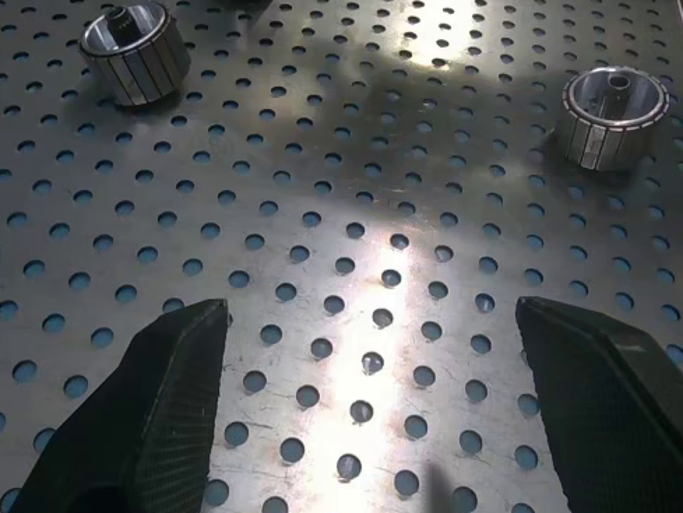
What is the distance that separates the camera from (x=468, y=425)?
145mm

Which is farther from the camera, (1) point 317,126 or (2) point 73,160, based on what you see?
(1) point 317,126

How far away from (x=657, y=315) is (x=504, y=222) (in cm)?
5.5

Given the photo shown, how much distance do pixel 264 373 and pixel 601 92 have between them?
162 mm

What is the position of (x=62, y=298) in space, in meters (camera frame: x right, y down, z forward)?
(-0.081, 0.012, 0.153)

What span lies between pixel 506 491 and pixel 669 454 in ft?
0.27

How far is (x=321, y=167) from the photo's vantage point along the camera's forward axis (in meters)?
0.20

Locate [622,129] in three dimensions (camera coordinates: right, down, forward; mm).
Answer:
(98, -44, 195)

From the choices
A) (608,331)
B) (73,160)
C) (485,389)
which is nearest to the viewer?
(608,331)

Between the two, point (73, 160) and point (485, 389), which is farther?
point (73, 160)

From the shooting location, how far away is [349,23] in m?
0.26

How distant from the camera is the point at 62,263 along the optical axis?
0.16 metres

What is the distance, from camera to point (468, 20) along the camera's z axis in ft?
0.87

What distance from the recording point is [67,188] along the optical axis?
17.7cm

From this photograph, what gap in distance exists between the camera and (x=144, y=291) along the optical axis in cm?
15.7

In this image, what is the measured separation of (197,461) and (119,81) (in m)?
0.16

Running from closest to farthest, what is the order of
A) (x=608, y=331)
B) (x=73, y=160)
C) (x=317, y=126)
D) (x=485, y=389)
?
(x=608, y=331), (x=485, y=389), (x=73, y=160), (x=317, y=126)

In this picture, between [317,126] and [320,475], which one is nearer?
[320,475]

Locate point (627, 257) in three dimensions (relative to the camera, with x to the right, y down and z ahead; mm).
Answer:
(97, 1, 188)

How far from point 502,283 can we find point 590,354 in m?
0.10

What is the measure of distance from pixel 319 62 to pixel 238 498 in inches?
6.96

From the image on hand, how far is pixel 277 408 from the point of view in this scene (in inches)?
5.57

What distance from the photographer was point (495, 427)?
0.14 metres
